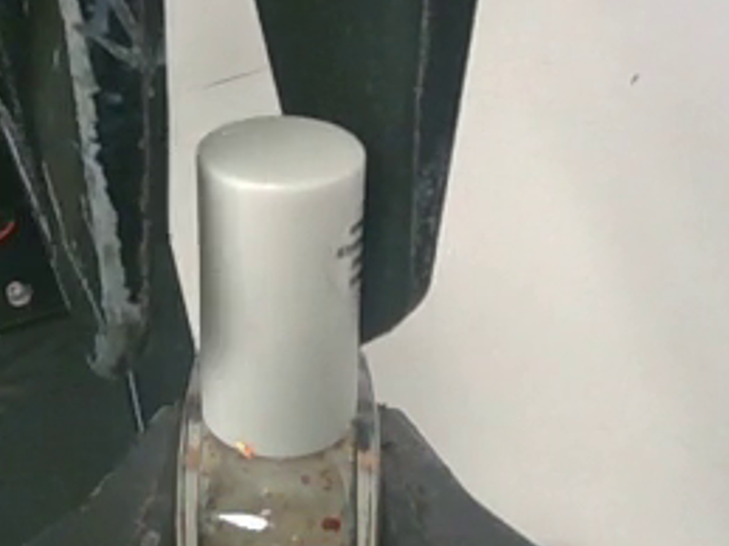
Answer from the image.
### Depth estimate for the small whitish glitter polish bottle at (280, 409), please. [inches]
Approximately 4.1 in.

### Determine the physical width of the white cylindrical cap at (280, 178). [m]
Approximately 0.014 m.

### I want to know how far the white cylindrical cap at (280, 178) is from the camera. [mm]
Approximately 95 mm.

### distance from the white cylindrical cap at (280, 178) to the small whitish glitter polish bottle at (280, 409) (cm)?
Approximately 2.3 cm.

